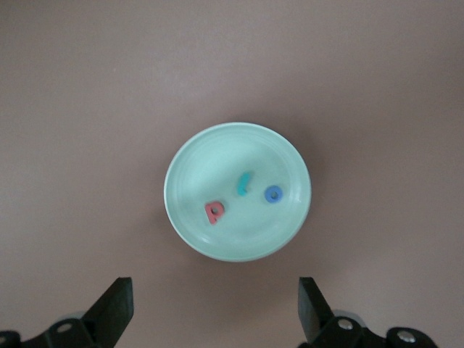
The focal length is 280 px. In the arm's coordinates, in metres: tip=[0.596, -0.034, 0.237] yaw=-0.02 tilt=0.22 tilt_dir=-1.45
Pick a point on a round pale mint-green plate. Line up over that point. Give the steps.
Round pale mint-green plate: pixel (206, 170)
Going straight down, the gripper lands at: (220, 171)
Error right in the picture ~ -0.019 m
Error up in the picture ~ 0.002 m
Picture right, in the arm's axes = (cos(yaw), sin(yaw)) = (cos(-0.02), sin(-0.02)) = (1.000, -0.020)
Picture up, in the arm's axes = (-sin(yaw), cos(yaw)) = (0.020, 1.000)
Move = error right * picture right + error up * picture up = -0.019 * (1.000, -0.020) + 0.002 * (0.020, 1.000) = (-0.019, 0.002) m
New position = tip + move = (0.596, -0.034) + (-0.019, 0.002) = (0.577, -0.032) m
Length of the move = sqrt((-0.019)**2 + 0.002**2) = 0.019 m
Lined up before moving (within 0.02 m)? 0.019 < 0.02, so yes
